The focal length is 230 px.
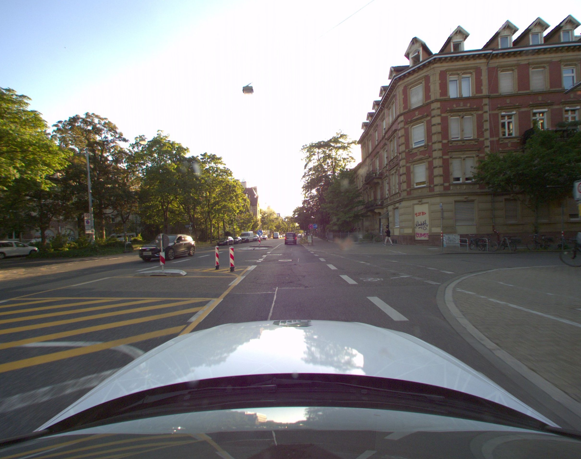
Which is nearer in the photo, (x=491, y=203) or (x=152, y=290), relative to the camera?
(x=152, y=290)

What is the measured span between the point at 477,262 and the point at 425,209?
1108cm

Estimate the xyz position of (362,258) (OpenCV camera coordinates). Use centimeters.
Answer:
(408, 167, 1338)

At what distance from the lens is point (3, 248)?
2301 centimetres

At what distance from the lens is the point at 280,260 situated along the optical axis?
539 inches

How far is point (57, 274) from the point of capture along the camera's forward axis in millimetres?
10851

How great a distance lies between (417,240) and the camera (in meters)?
21.1

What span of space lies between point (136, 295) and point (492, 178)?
20.8 m

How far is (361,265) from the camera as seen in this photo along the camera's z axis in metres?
10.7

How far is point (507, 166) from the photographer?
14586 mm

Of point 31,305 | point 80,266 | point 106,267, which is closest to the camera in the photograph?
point 31,305

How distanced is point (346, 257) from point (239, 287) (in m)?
8.74

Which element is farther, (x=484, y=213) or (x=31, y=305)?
(x=484, y=213)

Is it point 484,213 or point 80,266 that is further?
point 484,213

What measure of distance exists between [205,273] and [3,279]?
9.73 metres

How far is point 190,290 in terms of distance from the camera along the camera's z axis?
21.2ft

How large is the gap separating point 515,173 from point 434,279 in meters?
12.6

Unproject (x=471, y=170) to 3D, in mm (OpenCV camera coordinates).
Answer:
(15085, -4842, 19648)

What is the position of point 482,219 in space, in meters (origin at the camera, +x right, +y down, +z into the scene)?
(15.78, -0.80, 19.35)

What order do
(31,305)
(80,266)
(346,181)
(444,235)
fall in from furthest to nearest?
1. (346,181)
2. (444,235)
3. (80,266)
4. (31,305)

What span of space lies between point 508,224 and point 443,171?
676 cm

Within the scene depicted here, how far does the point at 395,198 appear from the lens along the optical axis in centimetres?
2392

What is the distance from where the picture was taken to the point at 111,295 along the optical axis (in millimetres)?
5980
